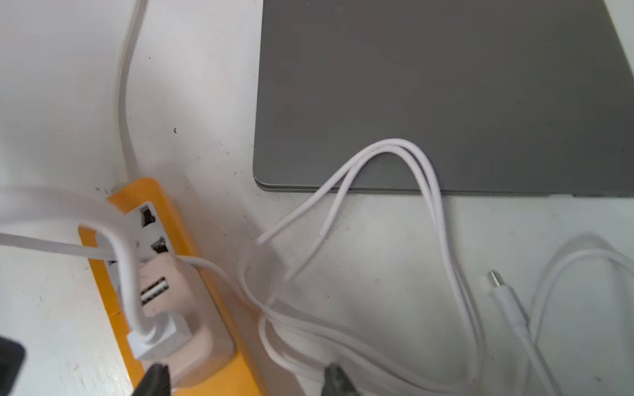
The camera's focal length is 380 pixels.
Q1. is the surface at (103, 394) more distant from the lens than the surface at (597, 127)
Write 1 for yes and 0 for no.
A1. 0

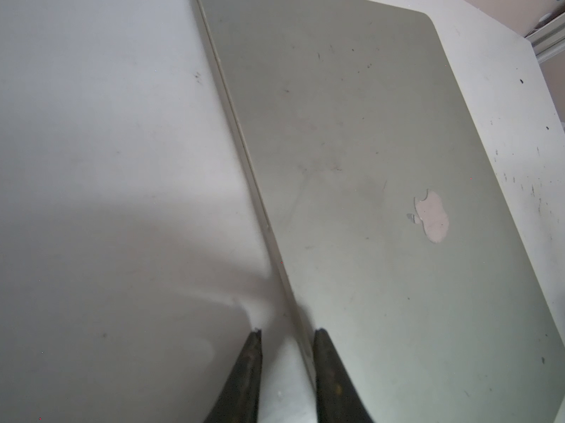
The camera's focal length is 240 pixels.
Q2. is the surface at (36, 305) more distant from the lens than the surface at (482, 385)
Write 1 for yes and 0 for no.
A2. 0

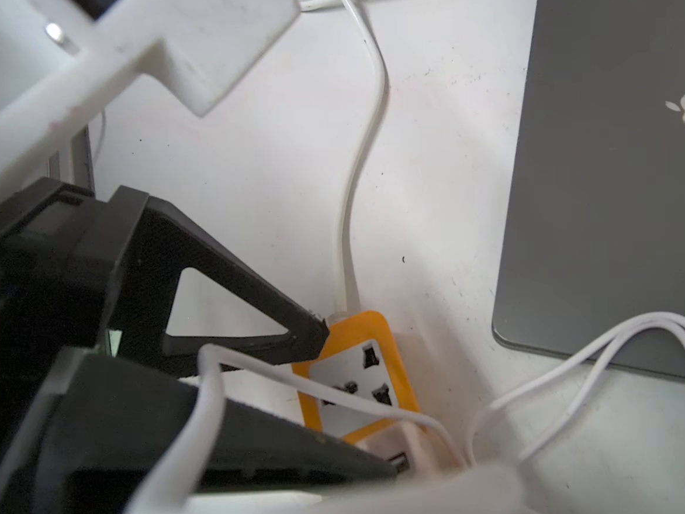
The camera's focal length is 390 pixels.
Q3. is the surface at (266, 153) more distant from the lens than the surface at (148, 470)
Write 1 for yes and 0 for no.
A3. 1

